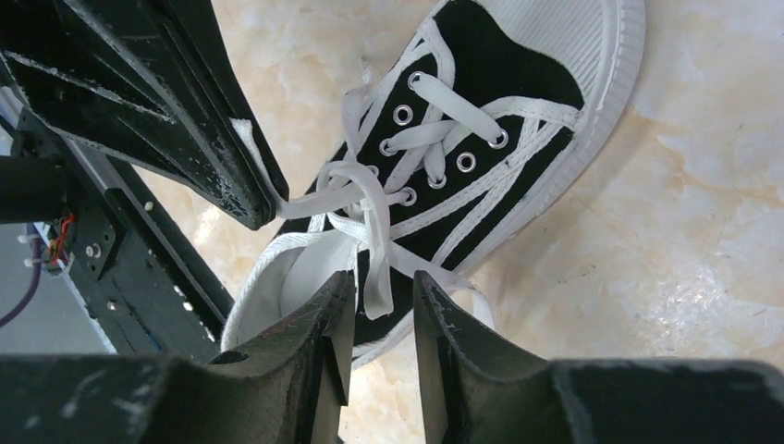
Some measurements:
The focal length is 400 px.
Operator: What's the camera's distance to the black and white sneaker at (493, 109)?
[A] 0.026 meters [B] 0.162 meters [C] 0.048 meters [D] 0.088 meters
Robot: B
